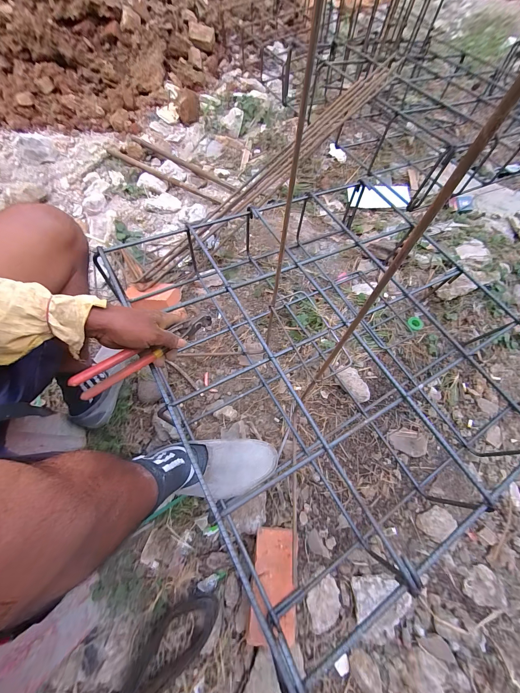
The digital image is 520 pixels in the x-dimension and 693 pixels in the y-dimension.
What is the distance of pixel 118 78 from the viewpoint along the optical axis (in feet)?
3.769

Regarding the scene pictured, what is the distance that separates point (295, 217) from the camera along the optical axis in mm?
917

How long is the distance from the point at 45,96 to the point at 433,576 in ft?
6.954

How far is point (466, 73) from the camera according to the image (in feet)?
3.816

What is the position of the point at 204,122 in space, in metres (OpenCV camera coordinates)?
(-0.250, -1.030, 1.149)

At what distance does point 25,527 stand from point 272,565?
1.610 ft

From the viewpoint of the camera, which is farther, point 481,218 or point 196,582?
point 481,218

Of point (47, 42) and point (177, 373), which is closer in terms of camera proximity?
point (177, 373)

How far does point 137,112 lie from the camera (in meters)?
1.130

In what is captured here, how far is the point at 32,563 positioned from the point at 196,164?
1.226 m

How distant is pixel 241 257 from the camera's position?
84.2 centimetres

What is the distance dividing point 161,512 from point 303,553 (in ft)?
1.069

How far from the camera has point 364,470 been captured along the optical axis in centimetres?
61.7

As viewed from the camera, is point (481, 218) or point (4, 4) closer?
point (481, 218)

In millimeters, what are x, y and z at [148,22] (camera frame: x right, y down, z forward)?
(-506, -1495, 1152)

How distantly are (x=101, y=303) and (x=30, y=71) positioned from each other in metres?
1.595

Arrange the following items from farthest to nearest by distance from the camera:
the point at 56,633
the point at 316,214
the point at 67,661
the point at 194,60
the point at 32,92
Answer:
the point at 194,60 → the point at 32,92 → the point at 316,214 → the point at 67,661 → the point at 56,633

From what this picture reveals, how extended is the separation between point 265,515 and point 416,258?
88.1 centimetres

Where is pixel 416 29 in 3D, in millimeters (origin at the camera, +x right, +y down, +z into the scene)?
(685, -1383, 1031)

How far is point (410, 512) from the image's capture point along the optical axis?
573 millimetres

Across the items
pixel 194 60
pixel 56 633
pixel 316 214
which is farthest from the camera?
pixel 194 60

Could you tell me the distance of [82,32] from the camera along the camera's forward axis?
1.127m

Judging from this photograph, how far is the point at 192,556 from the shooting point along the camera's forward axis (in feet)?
1.872
